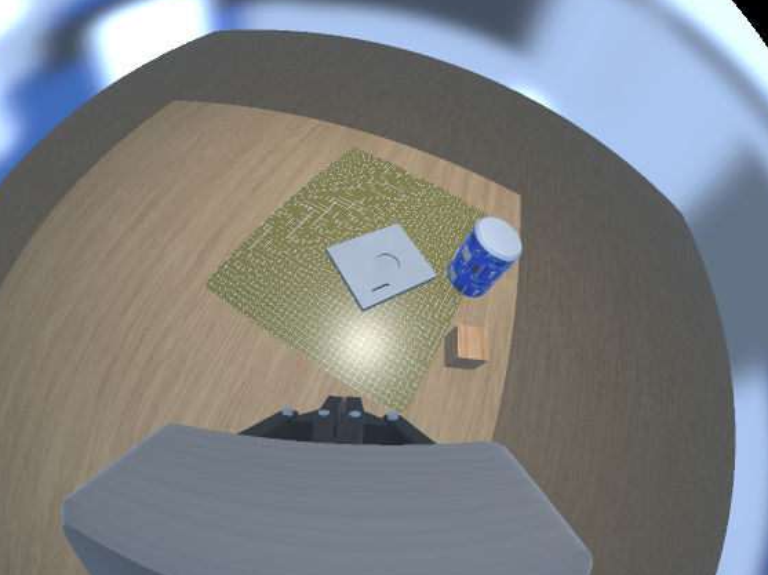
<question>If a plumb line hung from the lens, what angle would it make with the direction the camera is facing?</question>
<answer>around 32°</answer>
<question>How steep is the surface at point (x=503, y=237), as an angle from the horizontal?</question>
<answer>around 0°</answer>
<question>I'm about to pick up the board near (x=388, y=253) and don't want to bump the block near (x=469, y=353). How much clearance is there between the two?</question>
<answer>around 83 mm</answer>
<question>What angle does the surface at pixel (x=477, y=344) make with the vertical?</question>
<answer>around 90°</answer>
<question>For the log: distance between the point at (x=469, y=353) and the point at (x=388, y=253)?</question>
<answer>around 192 mm</answer>
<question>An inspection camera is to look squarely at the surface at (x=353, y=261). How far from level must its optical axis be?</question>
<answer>around 90°</answer>
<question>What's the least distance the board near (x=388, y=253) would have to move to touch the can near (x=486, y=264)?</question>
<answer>around 20 mm</answer>
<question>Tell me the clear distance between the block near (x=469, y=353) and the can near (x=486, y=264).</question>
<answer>around 69 mm</answer>
